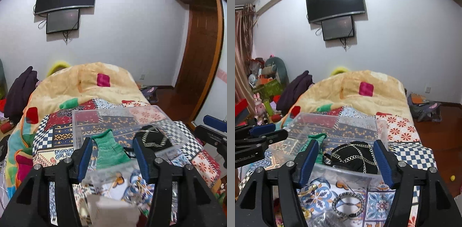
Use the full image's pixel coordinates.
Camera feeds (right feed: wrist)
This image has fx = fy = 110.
I want to know how far the spot at 257,87 is from the camera. I need it in mm. Format: JSON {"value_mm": 1216}
Could you estimate how far the yellow quilt located at 357,92 is from the camera? I need it in mm. Format: JSON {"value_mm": 653}
Please estimate how far the spot at 304,28 lies from the yellow quilt located at 357,92. I need it in mm. Format: JSON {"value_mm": 1334}
So how far away from us is the spot at 269,131 in this picture? I need it in mm. Format: JSON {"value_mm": 179}
